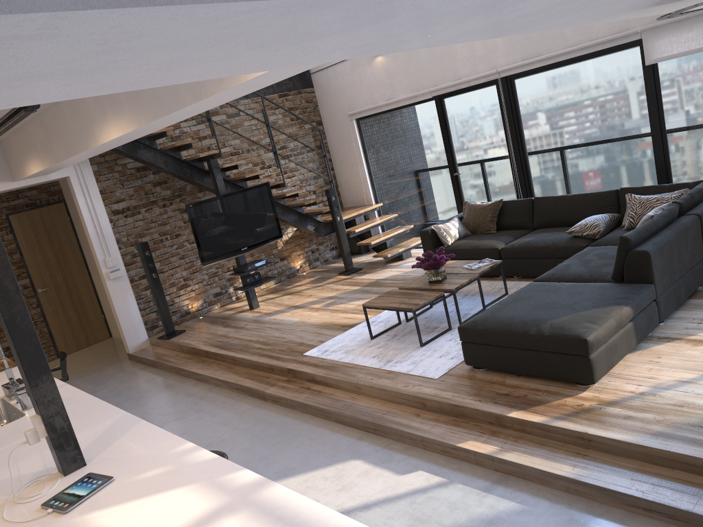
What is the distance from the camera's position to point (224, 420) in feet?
16.9

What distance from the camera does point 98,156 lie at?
7302mm

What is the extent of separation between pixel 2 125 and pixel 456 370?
3.43 m

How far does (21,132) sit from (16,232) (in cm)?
282

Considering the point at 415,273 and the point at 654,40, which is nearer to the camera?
the point at 654,40

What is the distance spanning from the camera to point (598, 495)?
9.97 ft

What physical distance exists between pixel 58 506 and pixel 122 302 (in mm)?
5389

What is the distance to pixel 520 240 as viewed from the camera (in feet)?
20.8

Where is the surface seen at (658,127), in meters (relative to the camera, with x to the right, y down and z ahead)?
(3.05, -1.45, 6.06)

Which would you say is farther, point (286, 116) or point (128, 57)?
point (286, 116)

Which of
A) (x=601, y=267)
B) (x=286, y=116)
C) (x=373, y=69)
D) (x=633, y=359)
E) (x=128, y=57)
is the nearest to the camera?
(x=128, y=57)

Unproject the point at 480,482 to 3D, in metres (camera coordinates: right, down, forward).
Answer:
(0.73, 1.19, 3.44)

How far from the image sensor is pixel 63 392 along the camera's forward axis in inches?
155

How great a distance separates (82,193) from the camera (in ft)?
23.6

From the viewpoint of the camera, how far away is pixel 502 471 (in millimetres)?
3472

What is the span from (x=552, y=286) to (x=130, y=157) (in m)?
5.03

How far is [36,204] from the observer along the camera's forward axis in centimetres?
847

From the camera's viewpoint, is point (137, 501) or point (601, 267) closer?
point (137, 501)

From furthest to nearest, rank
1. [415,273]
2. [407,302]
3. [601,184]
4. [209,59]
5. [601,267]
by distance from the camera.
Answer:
[415,273] → [601,184] → [407,302] → [601,267] → [209,59]

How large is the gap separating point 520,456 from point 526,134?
15.5ft

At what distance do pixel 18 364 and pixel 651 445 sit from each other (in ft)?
9.88

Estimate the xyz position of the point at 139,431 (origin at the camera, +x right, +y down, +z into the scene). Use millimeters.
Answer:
(-1037, 780, 2982)

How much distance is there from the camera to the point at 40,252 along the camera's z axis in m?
8.50
